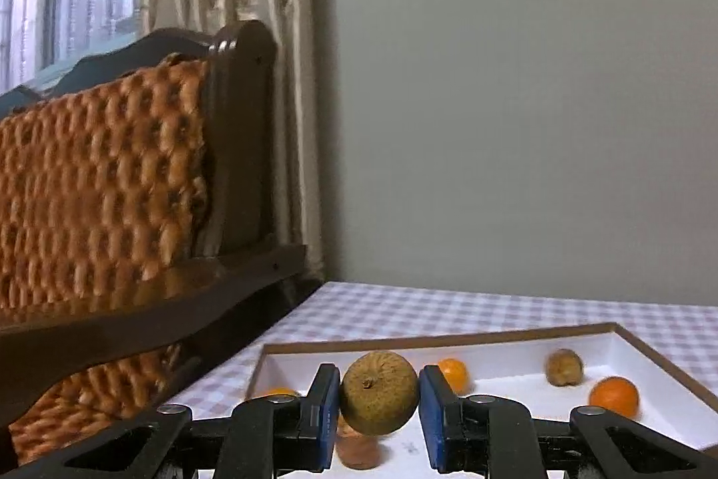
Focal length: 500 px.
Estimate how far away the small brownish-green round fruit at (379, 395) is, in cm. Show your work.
Actual size ≈ 2.3 cm
Edges: (379, 351), (379, 435)
Size in the image = 435 − 351 = 84 px
Depth = focal length × actual size ÷ size in the image = 500 × 2.3 ÷ 84 = 13.7 cm
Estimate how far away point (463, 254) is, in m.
0.719
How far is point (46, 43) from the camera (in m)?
1.078
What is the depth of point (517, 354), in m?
0.424
